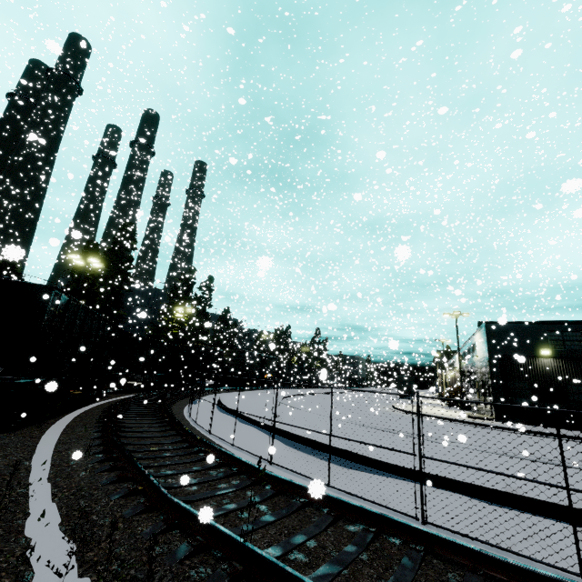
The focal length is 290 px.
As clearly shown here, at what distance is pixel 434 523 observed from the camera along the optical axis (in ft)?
16.7

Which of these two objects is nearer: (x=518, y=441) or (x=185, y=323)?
(x=518, y=441)

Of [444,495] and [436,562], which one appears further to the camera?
[444,495]

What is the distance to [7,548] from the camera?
3.46 m

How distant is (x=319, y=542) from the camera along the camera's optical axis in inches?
158

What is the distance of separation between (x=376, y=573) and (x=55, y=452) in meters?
7.86

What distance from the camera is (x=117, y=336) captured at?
19141 mm

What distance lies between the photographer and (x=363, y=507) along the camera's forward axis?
4.57 m

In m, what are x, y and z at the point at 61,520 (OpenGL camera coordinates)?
(-3.32, -3.32, -4.21)

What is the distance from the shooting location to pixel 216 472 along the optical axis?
644 cm

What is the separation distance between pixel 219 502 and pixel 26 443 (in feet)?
20.8

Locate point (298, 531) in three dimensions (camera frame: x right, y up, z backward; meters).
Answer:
(0.11, -3.52, -4.26)

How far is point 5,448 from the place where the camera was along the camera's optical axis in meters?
6.94

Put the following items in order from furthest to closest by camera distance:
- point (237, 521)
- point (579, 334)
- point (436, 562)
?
1. point (579, 334)
2. point (237, 521)
3. point (436, 562)

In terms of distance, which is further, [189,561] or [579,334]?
[579,334]

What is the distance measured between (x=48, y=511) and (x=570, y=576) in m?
7.45

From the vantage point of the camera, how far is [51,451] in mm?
7301

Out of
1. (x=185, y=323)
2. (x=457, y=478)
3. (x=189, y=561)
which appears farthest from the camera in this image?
(x=185, y=323)

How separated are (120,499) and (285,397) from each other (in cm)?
2861

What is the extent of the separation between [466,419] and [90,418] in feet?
80.5

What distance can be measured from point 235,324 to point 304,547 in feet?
182

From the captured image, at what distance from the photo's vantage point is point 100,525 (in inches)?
160

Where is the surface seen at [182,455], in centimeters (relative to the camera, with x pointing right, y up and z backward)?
(-278, -420, -745)
